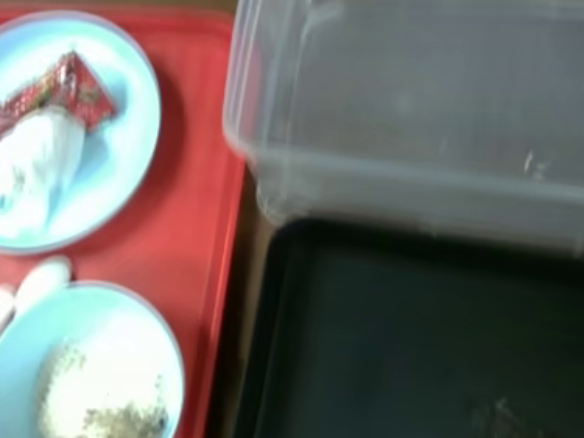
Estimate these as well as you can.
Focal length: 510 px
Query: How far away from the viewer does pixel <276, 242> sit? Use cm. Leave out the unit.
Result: 30.0
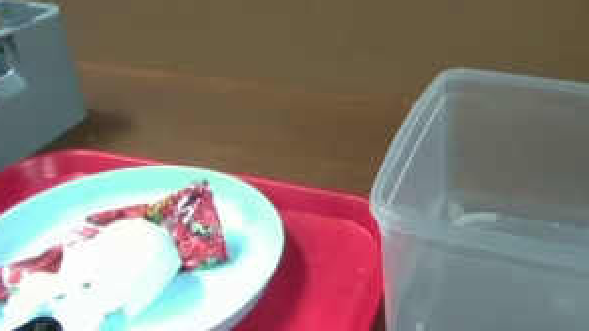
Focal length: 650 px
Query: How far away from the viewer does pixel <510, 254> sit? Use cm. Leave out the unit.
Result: 25.3
